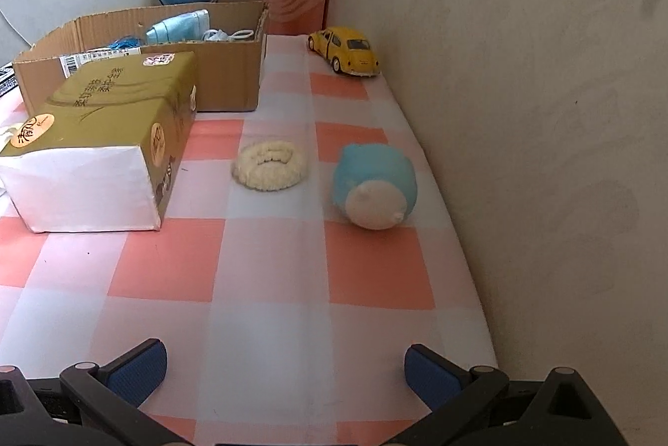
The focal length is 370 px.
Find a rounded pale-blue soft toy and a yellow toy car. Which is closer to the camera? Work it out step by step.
Rounded pale-blue soft toy: pixel (375, 188), depth ≈ 18.0 cm
Yellow toy car: pixel (348, 51), depth ≈ 34.1 cm
Comparison: 18.0 < 34.1
Closer: rounded pale-blue soft toy
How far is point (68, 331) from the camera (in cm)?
15.6
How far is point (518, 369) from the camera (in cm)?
15.0
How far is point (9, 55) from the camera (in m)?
1.012
